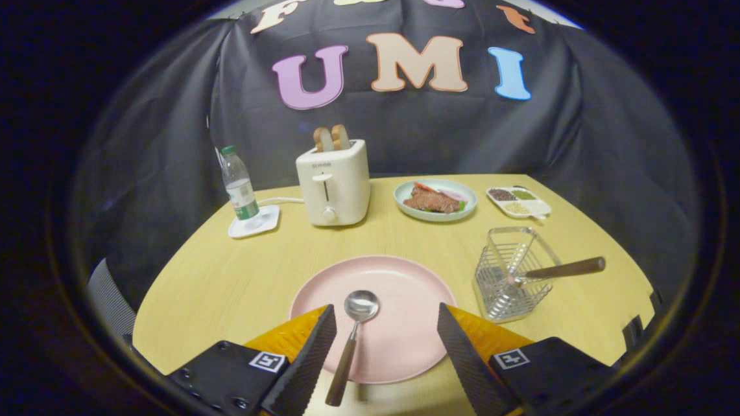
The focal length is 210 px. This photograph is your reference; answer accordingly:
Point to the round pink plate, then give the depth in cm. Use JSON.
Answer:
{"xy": [412, 288], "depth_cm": 26.5}

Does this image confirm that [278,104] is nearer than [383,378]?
No

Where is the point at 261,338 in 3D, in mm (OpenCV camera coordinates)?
(-62, 78, 82)

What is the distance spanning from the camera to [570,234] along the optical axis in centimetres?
32.0

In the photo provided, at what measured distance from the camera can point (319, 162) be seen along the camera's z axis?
372 mm

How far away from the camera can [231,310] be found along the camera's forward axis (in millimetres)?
246

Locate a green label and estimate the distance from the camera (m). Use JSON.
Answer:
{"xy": [248, 212], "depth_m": 0.446}

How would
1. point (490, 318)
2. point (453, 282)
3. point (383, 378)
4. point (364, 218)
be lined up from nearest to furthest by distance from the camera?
1. point (383, 378)
2. point (490, 318)
3. point (453, 282)
4. point (364, 218)

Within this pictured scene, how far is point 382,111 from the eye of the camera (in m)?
0.68

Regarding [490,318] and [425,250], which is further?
[425,250]

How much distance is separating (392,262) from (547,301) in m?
0.25

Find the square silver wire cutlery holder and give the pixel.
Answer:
(502,284)

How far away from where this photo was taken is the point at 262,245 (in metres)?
0.41

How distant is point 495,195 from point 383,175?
42.6cm

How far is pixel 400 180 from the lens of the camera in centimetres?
68.2

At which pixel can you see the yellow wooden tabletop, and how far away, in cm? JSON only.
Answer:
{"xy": [231, 282], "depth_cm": 30.5}

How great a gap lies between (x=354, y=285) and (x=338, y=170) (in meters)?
0.23

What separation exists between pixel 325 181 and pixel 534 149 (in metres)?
0.80

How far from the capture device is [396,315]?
23.0cm

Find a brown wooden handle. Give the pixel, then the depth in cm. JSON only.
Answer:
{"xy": [351, 343], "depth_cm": 17.6}

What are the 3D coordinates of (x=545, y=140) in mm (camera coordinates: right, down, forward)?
(690, -340, 598)

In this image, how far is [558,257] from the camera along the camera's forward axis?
26.9 centimetres
